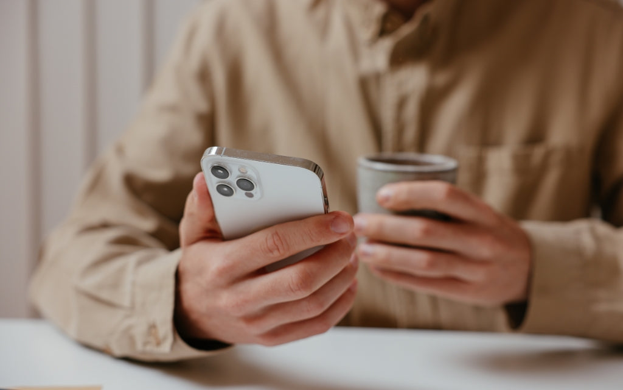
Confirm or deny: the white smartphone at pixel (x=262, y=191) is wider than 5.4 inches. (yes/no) no
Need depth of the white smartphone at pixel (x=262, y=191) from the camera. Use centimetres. 47.0 centimetres
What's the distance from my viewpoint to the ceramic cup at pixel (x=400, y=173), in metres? 0.570 metres
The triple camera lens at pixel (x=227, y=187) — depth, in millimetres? 473 millimetres
